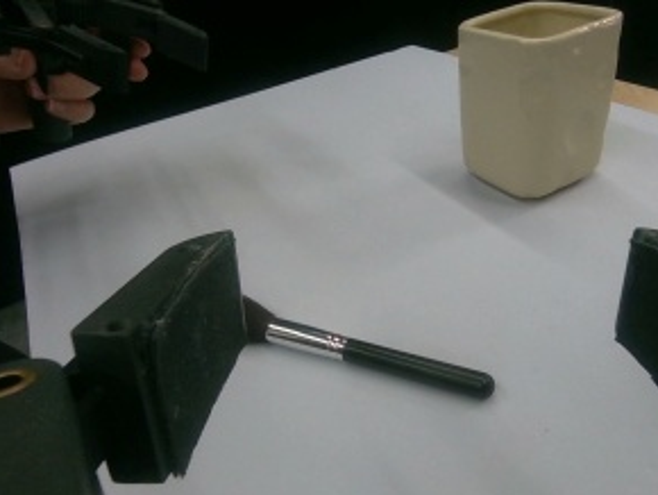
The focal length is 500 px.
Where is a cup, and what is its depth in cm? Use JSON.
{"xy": [534, 96], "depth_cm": 29.3}
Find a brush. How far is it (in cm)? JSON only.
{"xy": [370, 350], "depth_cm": 24.0}
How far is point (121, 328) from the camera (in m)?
0.071
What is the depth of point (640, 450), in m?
0.193
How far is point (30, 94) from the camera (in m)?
0.334
